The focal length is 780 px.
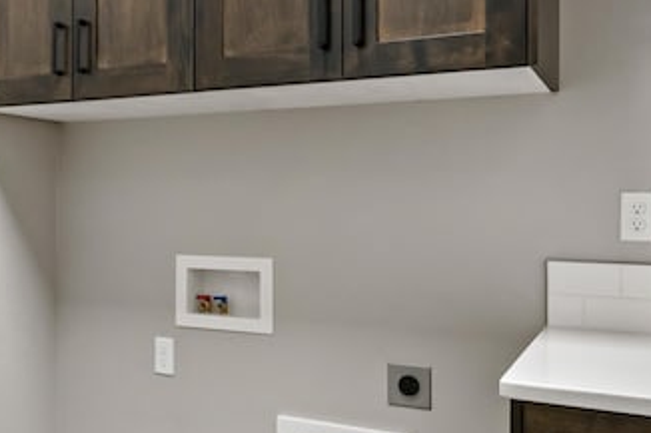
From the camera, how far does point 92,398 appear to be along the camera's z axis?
2.46 m

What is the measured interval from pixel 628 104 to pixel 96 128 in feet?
4.99

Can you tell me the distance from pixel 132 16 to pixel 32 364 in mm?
1192

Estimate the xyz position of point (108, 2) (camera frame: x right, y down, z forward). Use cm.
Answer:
(-54, -54, 190)

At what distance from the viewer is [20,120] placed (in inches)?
90.9

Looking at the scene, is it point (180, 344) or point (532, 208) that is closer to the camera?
point (532, 208)

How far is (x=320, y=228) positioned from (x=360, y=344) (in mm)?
329

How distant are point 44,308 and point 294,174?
97cm

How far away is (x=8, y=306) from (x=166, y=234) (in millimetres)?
535

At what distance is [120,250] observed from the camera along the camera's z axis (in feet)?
7.87

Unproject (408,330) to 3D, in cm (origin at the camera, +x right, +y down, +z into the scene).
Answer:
(21, 29, 206)

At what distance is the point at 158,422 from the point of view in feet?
7.75

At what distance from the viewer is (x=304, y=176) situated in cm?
215

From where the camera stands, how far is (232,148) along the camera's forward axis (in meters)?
2.24

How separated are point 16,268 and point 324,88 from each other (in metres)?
1.18

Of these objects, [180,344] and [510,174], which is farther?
[180,344]

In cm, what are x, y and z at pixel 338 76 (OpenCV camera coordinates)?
(2, -30, 168)

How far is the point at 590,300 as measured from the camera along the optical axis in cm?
188

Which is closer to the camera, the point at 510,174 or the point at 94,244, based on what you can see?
the point at 510,174

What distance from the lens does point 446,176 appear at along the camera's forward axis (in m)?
2.01

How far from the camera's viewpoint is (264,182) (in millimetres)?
2198
